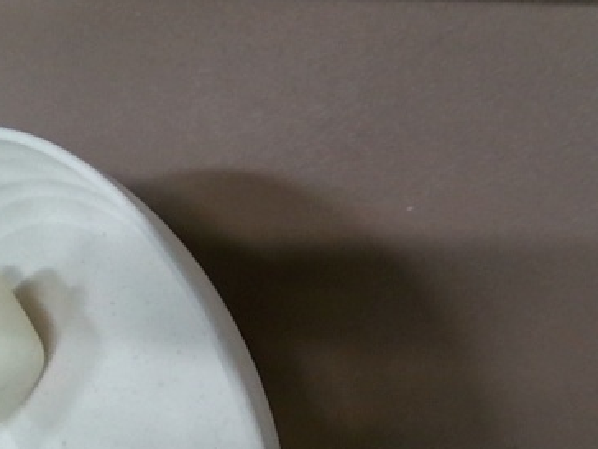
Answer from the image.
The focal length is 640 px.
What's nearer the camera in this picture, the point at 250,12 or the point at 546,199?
point at 546,199

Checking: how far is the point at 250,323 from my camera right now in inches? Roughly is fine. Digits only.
8

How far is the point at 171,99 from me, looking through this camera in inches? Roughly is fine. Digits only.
9

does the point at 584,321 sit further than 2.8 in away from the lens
yes

